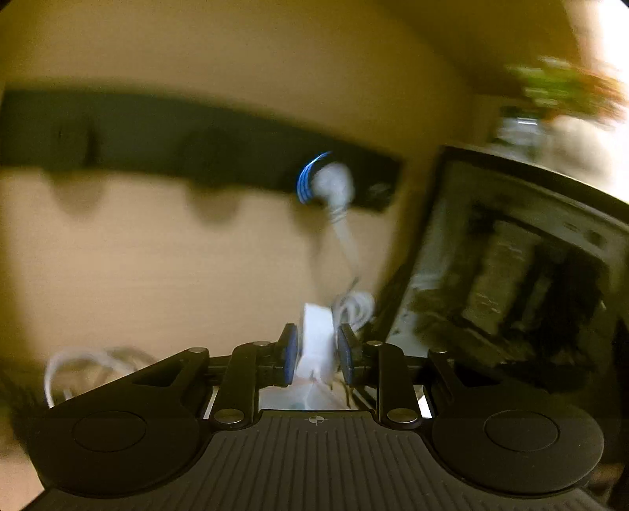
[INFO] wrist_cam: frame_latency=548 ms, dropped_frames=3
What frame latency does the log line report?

548 ms

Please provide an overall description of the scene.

A black gripper extends into view from the bottom, with a white object at its fingertips. Behind it, a dark strip runs across a beige surface, with a white plug and cable attached near its right end. To the right stands a dark-framed panel with a glossy surface, and some blurred greenery is visible above it.

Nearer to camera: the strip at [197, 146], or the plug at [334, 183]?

The strip

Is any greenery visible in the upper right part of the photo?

Yes, there is some.

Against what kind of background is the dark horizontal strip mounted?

It is mounted on a plain beige wall or panel.

